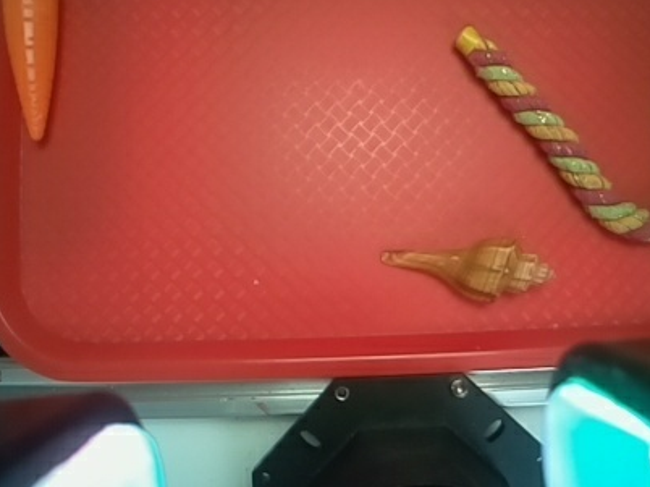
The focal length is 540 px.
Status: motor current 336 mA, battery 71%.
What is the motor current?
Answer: 336 mA
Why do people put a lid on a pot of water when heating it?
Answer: A lid traps heat, so the water boils faster.
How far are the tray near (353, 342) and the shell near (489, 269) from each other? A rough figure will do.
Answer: 8cm
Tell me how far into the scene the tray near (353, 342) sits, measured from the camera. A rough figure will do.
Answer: 28cm
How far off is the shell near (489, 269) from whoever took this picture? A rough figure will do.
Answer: 26cm
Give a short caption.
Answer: Small objects on a red tray
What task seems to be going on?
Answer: A gripper seems to be positioned to pick up objects from a tray.
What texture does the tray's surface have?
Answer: It has a raised, woven-looking crisscross texture.
